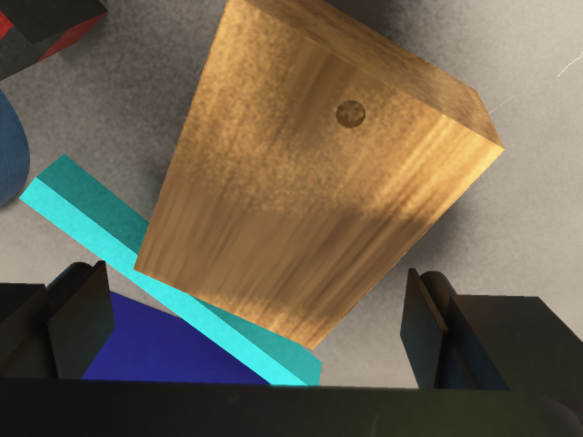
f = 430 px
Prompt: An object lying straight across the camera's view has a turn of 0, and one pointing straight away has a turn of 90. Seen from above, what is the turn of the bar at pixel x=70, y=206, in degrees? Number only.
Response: 47

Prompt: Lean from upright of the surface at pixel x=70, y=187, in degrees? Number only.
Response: 0

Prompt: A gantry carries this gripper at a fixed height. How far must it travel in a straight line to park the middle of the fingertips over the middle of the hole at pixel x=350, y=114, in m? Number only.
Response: 0.048

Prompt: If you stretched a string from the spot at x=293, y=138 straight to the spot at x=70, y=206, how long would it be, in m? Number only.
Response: 0.116

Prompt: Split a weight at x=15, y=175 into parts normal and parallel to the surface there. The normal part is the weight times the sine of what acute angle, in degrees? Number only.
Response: 0

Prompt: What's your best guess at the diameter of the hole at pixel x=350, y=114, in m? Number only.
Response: 0.008

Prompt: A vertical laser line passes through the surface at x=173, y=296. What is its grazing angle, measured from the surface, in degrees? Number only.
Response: 90

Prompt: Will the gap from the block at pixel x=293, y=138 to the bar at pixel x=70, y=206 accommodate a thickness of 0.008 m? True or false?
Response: true

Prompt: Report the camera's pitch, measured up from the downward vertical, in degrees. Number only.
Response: 39

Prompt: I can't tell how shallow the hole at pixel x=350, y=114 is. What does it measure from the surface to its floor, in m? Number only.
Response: 0.005

